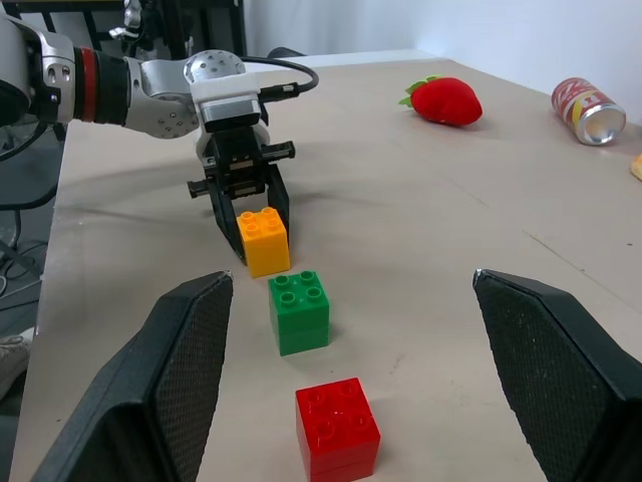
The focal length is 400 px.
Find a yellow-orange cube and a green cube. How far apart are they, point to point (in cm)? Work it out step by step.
Yellow-orange cube: at (264, 235), depth ~ 28.2 cm
Green cube: at (299, 305), depth ~ 22.7 cm
Offset in the image plane ~ 4.9 cm
Depth offset = 28.2 - 22.7 = 5.5 cm
Straight-line distance = sqrt(offset in the image plane**2 + depth offset**2) = sqrt(4.9**2 + 5.5**2) = 7.4 cm
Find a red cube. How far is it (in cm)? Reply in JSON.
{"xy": [337, 431], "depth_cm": 16.6}
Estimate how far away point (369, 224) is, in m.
0.362
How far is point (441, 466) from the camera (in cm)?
19.0
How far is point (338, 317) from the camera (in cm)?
26.9
